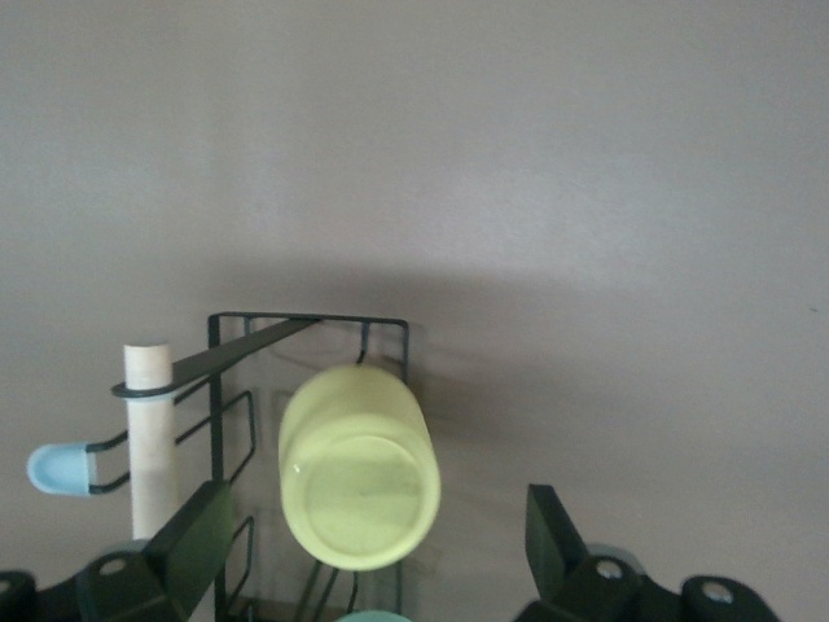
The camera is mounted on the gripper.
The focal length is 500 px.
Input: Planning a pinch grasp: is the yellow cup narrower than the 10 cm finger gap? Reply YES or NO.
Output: YES
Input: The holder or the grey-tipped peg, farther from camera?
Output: the holder
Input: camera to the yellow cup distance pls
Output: 19.1 cm
